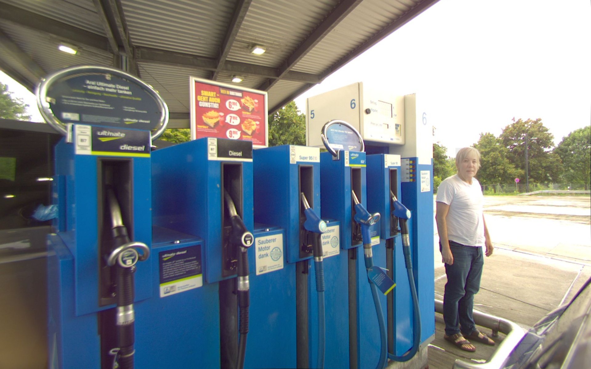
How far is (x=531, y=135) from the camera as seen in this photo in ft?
158

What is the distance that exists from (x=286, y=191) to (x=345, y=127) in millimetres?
560

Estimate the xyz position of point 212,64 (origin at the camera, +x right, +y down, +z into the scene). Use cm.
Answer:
(-38, -53, 146)

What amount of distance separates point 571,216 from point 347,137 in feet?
57.6

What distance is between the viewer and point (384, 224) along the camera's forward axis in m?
11.0

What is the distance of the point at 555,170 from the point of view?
4876 cm

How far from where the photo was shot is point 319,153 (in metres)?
1.80

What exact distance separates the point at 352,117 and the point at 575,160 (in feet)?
211

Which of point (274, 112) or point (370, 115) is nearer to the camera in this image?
point (274, 112)

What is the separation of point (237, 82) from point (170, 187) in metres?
0.83

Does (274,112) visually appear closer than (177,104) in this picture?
No

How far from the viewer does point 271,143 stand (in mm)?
1645

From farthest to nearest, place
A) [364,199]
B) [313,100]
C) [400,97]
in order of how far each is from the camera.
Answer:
[364,199] > [313,100] > [400,97]

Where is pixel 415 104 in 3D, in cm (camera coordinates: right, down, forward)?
(90, -54, 223)

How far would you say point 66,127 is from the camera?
2.04 meters

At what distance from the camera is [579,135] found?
49007mm

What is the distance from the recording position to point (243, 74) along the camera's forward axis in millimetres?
1561

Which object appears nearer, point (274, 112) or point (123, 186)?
point (123, 186)

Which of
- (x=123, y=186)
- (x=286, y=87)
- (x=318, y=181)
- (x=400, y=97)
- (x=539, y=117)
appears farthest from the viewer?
(x=539, y=117)

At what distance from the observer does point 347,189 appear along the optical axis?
213cm

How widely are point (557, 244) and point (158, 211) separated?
355 inches

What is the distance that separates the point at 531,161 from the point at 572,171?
7204 mm

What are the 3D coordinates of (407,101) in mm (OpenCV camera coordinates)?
(800, -531, 2116)
